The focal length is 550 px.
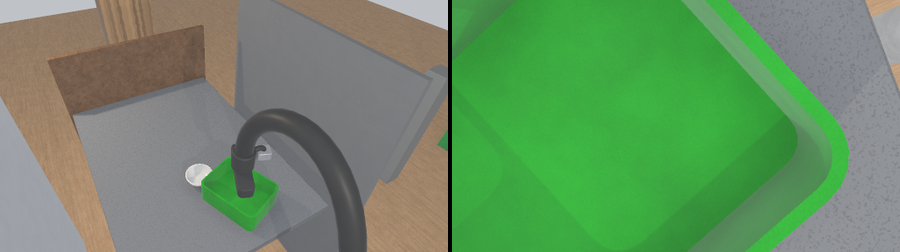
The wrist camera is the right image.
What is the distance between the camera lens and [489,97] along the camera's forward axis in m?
0.26

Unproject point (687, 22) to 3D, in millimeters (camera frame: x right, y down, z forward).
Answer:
(5, -47, 252)

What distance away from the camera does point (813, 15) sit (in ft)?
0.83

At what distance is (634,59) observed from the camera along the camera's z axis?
25.4 cm

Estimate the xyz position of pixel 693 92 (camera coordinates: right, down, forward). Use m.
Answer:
(0.008, -0.015, 0.254)

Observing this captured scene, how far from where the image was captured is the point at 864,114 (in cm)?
25.5

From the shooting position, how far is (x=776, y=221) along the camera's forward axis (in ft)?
0.63

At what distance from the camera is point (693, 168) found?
256mm

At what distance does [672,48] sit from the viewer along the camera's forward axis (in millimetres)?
253

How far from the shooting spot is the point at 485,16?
243mm

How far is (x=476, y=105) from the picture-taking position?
10.19 inches

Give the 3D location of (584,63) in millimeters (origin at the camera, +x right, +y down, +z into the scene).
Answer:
(-42, -29, 255)
